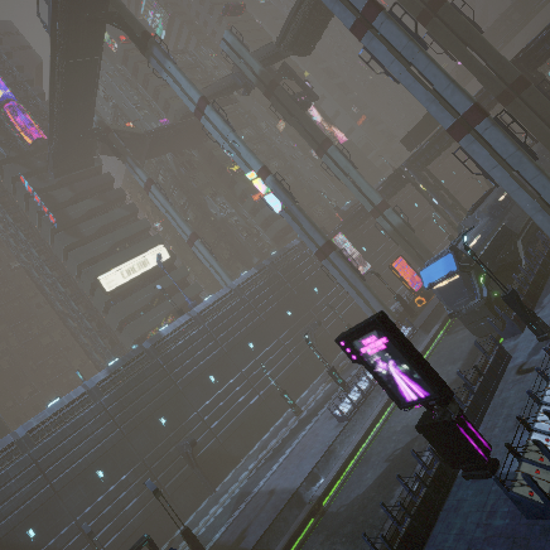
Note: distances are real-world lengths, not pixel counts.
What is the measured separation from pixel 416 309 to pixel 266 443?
18576mm

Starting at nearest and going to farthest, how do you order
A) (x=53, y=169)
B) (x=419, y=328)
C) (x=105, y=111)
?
(x=419, y=328)
(x=53, y=169)
(x=105, y=111)

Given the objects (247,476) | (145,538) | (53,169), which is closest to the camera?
(145,538)

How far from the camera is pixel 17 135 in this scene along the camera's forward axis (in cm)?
5067

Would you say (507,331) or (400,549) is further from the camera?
(507,331)

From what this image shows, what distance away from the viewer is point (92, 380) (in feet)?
113

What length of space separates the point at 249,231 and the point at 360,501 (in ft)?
160

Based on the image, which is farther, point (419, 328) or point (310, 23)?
point (310, 23)

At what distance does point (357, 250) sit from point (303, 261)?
10063 millimetres

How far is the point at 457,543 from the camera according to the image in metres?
11.9

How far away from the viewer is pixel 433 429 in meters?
13.7

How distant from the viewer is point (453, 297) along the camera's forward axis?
993 inches

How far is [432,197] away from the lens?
4805 cm

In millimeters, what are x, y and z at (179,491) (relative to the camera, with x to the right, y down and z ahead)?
(-7927, 17822, 33244)

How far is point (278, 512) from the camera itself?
71.7ft

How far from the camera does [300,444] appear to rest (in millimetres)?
28932

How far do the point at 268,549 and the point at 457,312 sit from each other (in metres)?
16.2

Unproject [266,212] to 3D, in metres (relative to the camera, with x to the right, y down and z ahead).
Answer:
(-1.49, -10.24, 65.83)

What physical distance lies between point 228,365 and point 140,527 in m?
15.2

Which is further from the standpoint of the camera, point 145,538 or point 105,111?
point 105,111

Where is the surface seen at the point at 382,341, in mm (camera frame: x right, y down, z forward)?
(3508, 2169, 13589)

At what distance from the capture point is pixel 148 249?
54.4 meters

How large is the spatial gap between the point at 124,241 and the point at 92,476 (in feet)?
106
